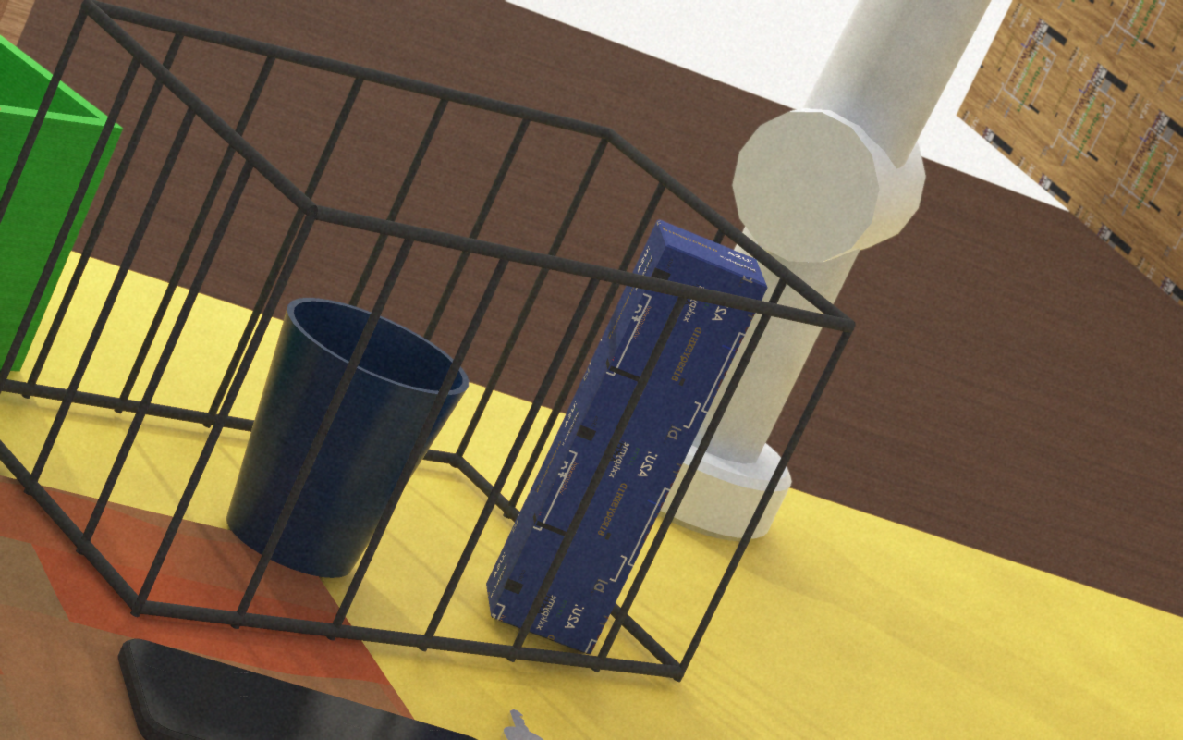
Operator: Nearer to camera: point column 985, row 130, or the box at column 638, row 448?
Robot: the box at column 638, row 448
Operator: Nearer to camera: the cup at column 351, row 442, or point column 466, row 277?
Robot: the cup at column 351, row 442
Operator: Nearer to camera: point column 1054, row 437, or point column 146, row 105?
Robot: point column 146, row 105
